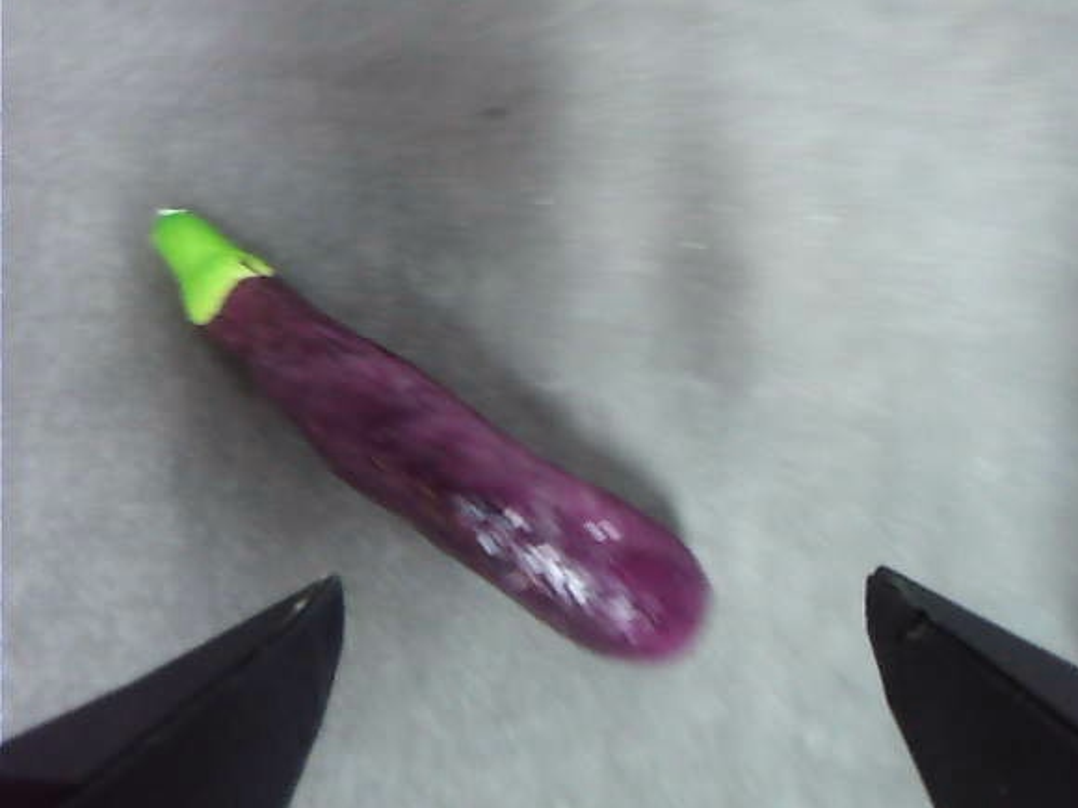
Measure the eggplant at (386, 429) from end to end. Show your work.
Physical size ~ 15.6 cm
Edge pixels: (181, 292), (694, 635)
Apparent size = sqrt((694 - 181)**2 + (635 - 292)**2) = 617 px
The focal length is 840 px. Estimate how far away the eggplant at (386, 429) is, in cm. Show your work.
Distance from the camera = focal length * physical size / apparent size = 840 * 15.6 / 617 = 21.2 cm
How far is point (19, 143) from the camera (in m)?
0.219
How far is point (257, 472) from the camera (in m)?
0.227
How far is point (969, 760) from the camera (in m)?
0.104
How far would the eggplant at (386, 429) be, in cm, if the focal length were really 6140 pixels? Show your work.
Distance from the camera = focal length * physical size / apparent size = 6140 * 15.6 / 617 = 155.2 cm
